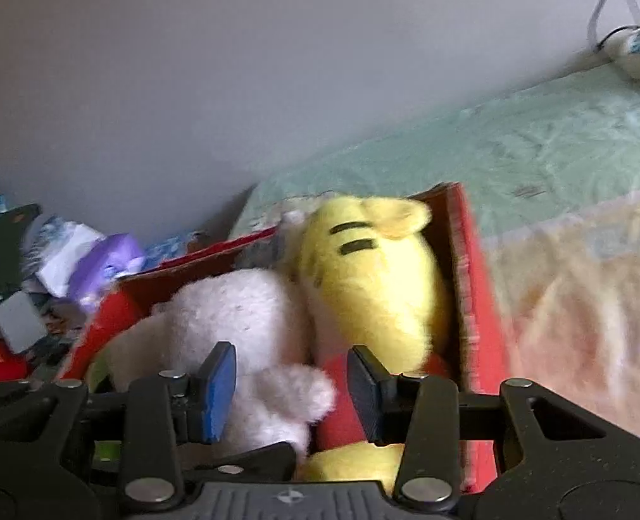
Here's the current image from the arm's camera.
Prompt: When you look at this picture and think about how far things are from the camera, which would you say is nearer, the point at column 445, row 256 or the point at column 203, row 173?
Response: The point at column 445, row 256

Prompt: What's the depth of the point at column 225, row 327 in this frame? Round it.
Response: 20 cm

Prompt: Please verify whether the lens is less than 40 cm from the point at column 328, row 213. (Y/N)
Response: Y

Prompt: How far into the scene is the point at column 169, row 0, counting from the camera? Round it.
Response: 57 cm

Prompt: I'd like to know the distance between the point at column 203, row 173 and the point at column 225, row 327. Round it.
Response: 60 cm

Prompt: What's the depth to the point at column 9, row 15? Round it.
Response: 60 cm

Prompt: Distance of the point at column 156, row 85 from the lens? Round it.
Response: 67 cm

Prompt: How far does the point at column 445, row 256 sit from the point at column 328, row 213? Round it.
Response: 7 cm

